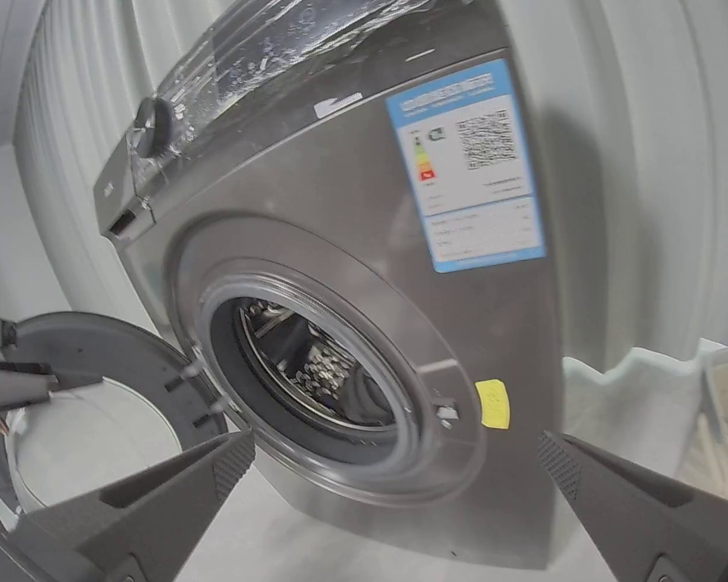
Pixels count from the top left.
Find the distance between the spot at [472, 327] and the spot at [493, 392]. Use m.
0.062
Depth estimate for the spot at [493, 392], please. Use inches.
8.5
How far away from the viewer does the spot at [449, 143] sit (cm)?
14.9
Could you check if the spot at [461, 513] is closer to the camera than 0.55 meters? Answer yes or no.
yes
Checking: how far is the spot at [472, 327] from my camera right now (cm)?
19.9
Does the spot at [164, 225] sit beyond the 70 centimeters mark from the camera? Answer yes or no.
no
